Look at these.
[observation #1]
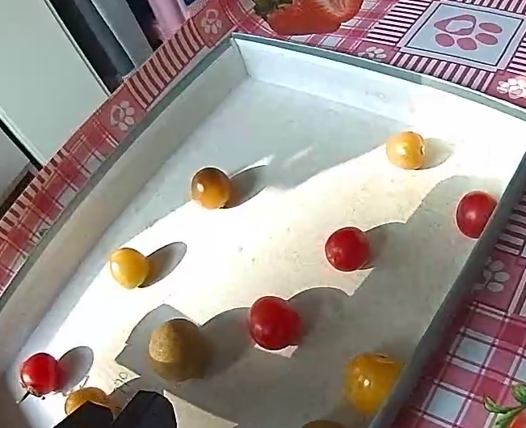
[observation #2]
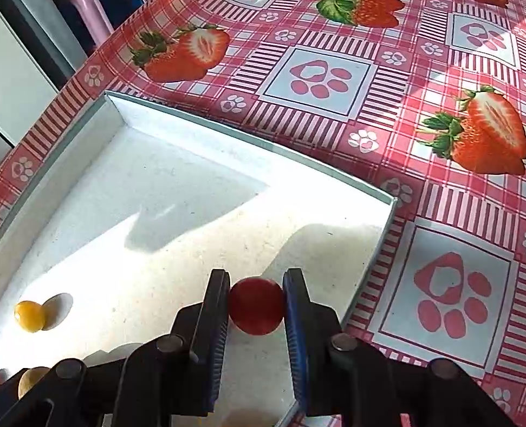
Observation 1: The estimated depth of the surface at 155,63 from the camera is 32.1 cm.
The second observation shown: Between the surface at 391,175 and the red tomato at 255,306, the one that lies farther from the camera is the surface at 391,175.
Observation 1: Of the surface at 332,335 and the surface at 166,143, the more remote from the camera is the surface at 166,143.
